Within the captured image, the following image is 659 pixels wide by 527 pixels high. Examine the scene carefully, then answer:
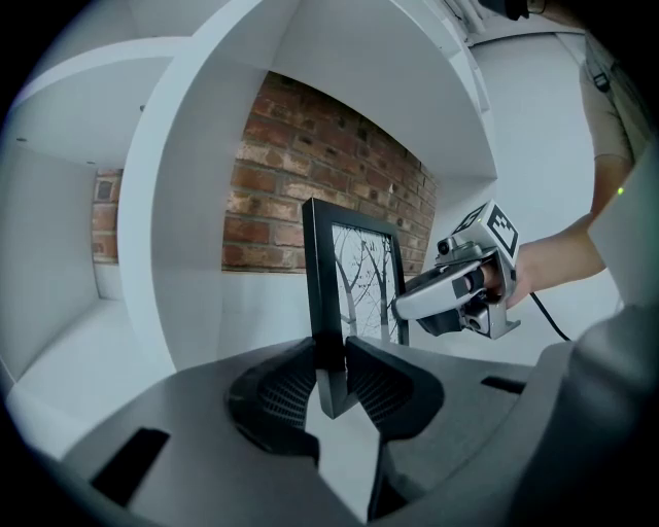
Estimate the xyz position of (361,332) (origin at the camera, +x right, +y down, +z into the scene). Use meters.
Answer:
(0.024, 0.055, 0.114)

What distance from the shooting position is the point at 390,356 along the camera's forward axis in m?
0.067

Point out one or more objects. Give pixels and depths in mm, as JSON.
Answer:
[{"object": "brick wall", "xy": [308, 154], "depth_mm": 347}]

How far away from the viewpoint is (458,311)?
0.160 metres

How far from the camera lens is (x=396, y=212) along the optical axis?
56.9cm

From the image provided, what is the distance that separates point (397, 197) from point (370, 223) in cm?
53.0

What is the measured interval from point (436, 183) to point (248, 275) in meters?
0.938

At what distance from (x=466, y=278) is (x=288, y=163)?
0.406 m

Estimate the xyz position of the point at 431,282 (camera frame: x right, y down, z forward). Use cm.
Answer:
(9.8, 1.9, 13.6)

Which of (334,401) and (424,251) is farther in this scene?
(424,251)

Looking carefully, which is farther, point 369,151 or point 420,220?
point 420,220

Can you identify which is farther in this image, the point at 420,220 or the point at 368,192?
the point at 420,220

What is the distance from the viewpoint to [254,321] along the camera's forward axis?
0.954ft

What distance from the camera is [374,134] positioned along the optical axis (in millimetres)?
425

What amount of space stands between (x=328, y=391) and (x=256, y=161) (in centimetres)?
41.4

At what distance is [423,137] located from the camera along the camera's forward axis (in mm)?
334

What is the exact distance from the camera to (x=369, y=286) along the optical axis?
122mm

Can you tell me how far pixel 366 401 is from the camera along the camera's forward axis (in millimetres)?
76
